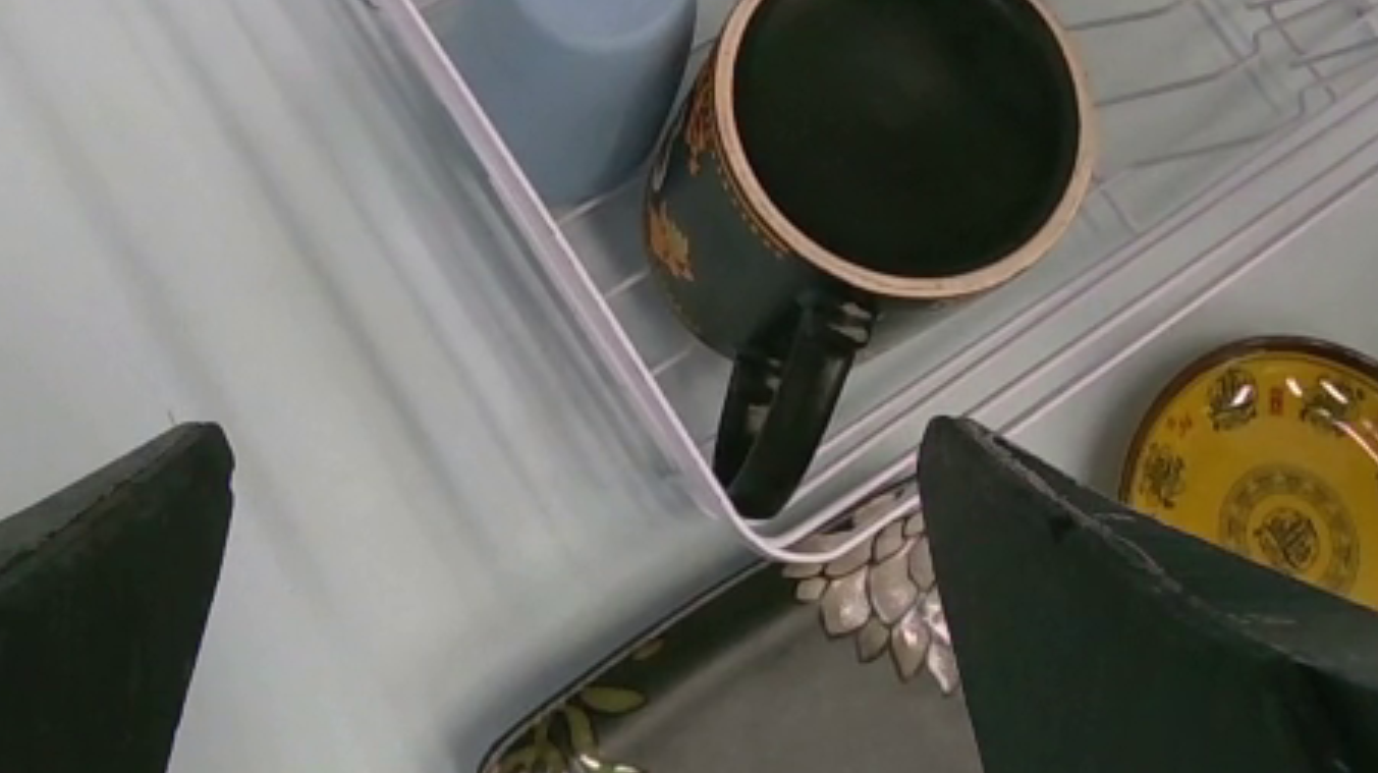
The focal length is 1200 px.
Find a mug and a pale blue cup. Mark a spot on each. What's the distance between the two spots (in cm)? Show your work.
Mug: at (875, 154), depth ≈ 30.6 cm
Pale blue cup: at (579, 7), depth ≈ 30.5 cm
Offset across the image ≈ 8.5 cm
Depth offset = 30.6 - 30.5 = 0.1 cm
Straight-line distance = sqrt(offset across the image^2 + depth offset^2) = sqrt(8.5^2 + 0.1^2) = 8.5 cm
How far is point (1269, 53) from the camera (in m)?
0.481
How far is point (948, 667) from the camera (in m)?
0.395
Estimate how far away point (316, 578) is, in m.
0.379
